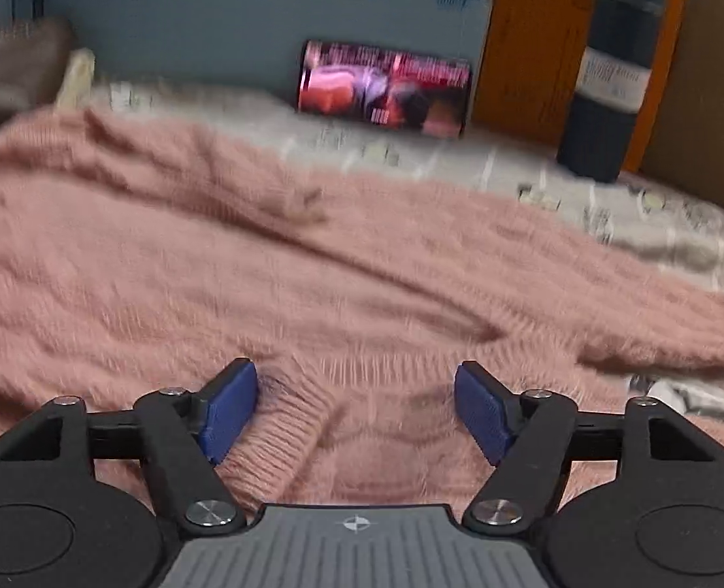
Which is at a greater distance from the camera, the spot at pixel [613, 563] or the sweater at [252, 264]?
Between the spot at pixel [613, 563] and the sweater at [252, 264], the one lying at greater depth is the sweater at [252, 264].
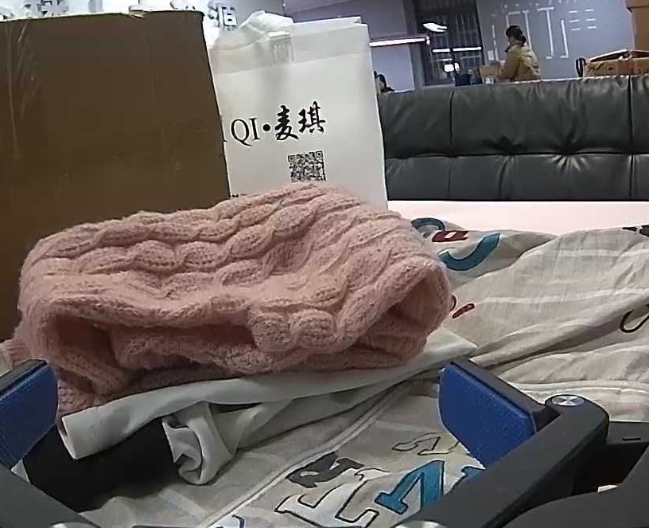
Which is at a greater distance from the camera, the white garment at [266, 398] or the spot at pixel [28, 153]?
Between the white garment at [266, 398] and the spot at pixel [28, 153], the one lying at greater depth is the spot at pixel [28, 153].
